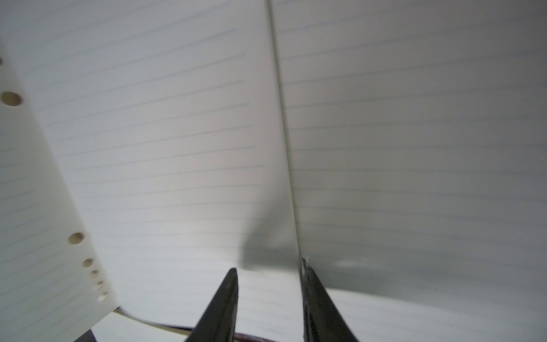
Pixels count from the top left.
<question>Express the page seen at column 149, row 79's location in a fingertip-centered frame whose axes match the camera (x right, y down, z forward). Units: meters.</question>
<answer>(-0.053, -0.087, -0.012)</answer>
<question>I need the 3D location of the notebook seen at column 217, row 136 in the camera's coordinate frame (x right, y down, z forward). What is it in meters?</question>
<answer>(-0.022, -0.013, 0.084)</answer>
